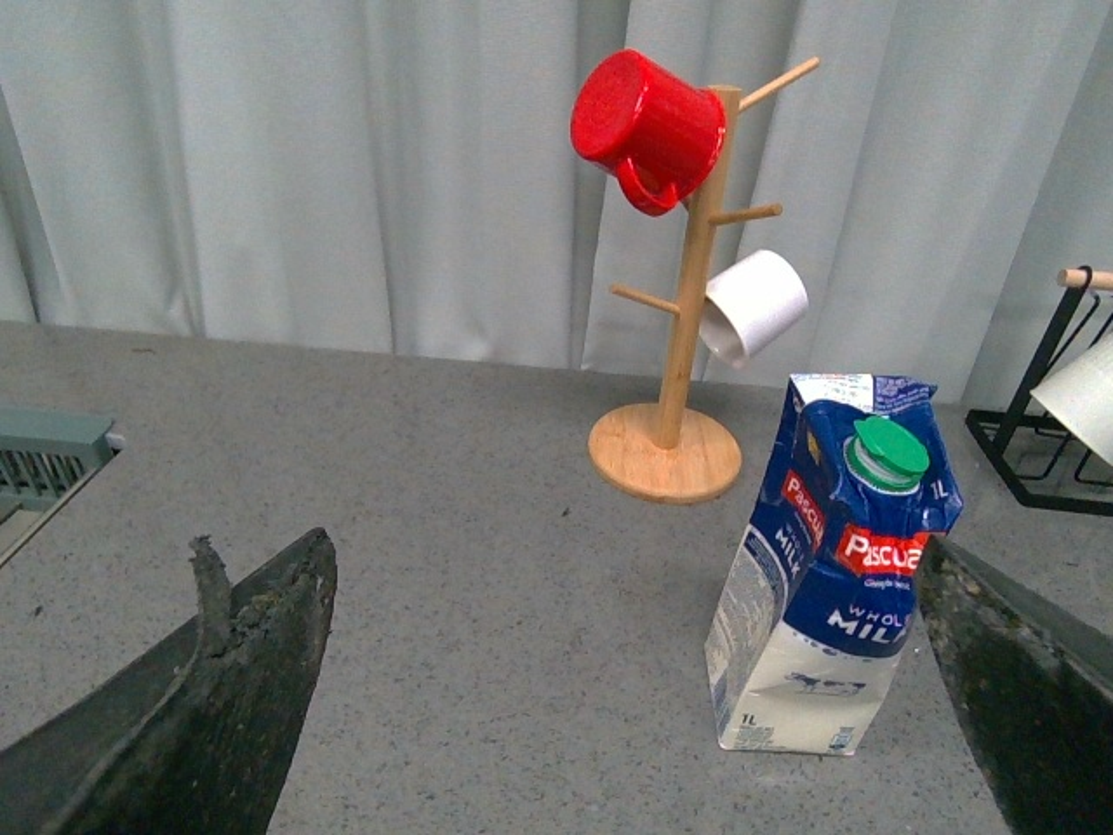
In a camera coordinate system whose z axis points into the scene, would the red mug sit at a lower z than the wooden mug tree?
yes
Does the red mug fall short of being as close to the camera as the wooden mug tree?
no
